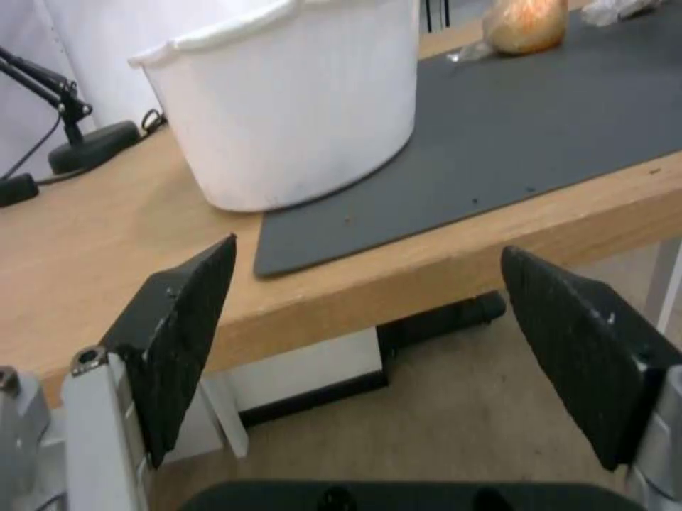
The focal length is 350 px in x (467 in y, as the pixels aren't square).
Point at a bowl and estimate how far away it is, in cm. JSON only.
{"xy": [290, 100], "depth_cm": 20.6}
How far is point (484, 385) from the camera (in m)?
1.067
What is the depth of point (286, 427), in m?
1.147
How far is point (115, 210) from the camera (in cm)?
36.0
